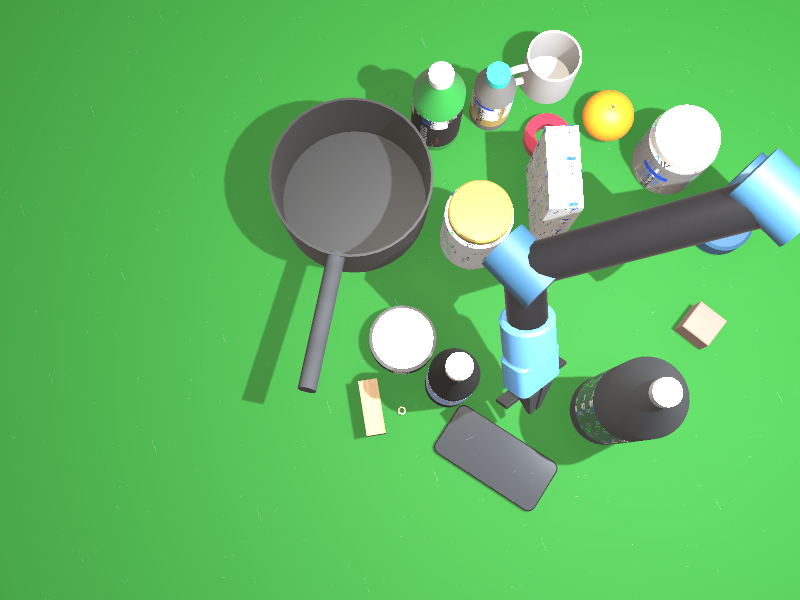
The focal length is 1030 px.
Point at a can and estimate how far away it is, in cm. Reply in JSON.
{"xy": [402, 339], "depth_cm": 130.1}
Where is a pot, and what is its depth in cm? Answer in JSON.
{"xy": [349, 197], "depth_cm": 136.2}
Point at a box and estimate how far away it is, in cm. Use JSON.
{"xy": [555, 181], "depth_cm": 119.3}
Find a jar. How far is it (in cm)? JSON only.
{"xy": [475, 223], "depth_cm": 120.6}
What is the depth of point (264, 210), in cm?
136.3
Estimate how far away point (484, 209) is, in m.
1.21
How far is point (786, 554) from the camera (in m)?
1.29
